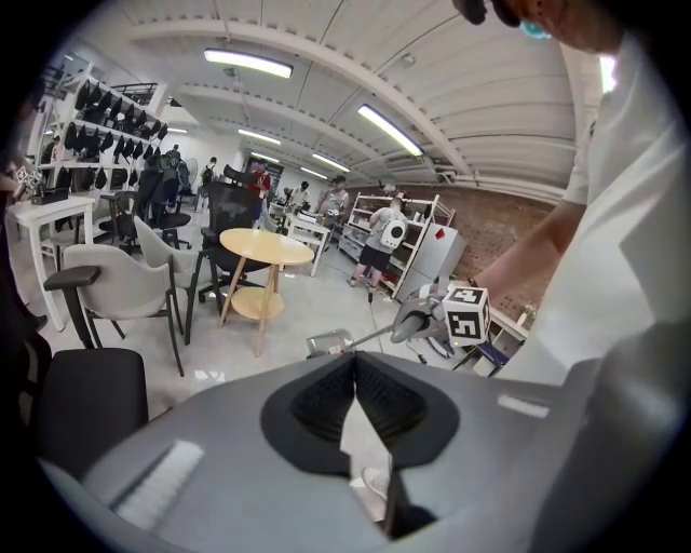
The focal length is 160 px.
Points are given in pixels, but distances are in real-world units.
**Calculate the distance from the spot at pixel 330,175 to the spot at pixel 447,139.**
approx. 451 cm

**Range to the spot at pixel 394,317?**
approx. 223 cm

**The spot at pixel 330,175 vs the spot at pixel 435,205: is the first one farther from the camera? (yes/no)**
yes

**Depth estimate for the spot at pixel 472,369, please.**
approx. 156 cm

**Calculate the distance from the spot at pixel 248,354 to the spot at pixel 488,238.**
approx. 329 cm

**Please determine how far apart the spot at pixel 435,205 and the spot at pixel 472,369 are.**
approx. 245 cm

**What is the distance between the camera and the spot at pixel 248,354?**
approx. 92 cm

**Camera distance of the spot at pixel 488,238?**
approx. 207 cm

